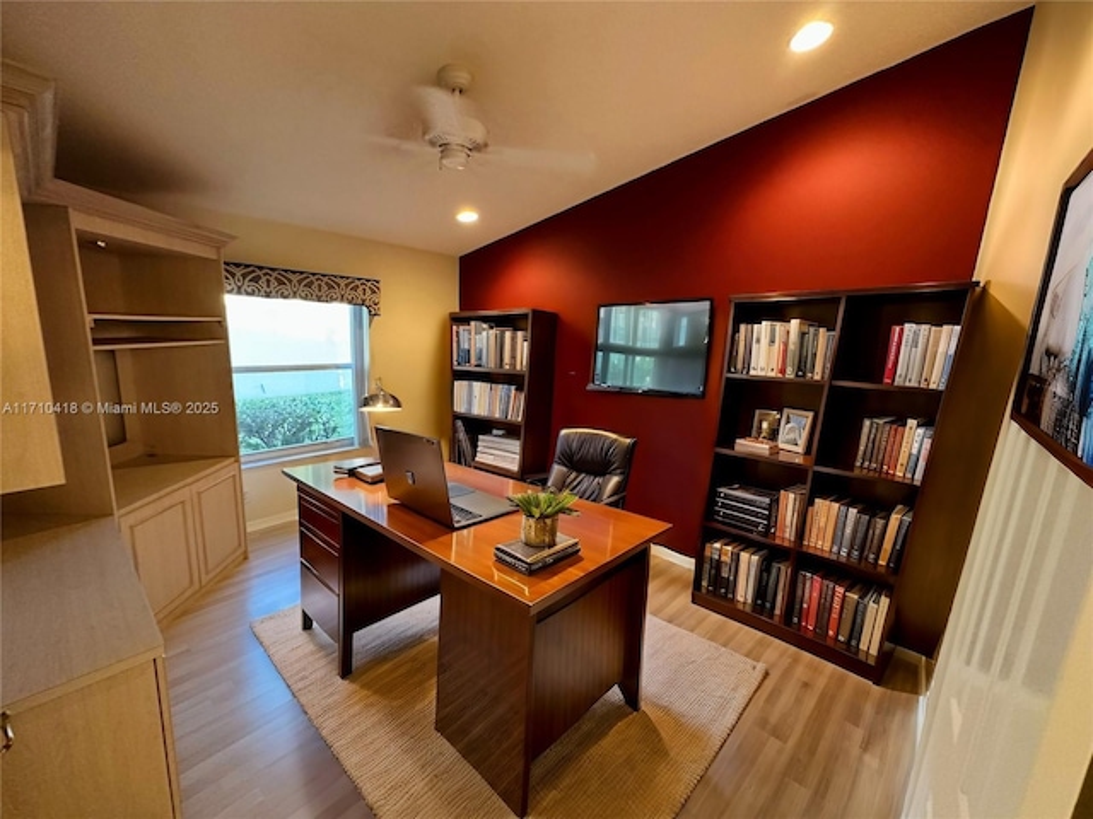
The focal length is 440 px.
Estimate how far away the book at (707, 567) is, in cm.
249.0
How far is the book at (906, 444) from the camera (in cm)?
192.1
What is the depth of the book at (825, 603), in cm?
213.9
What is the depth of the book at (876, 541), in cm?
200.5
